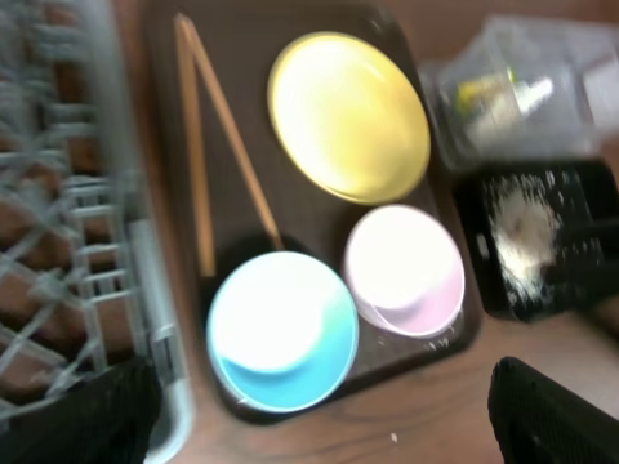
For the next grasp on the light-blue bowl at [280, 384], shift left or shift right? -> Left
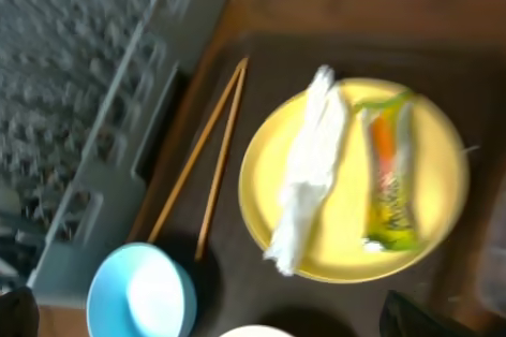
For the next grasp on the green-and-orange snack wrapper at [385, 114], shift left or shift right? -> Right
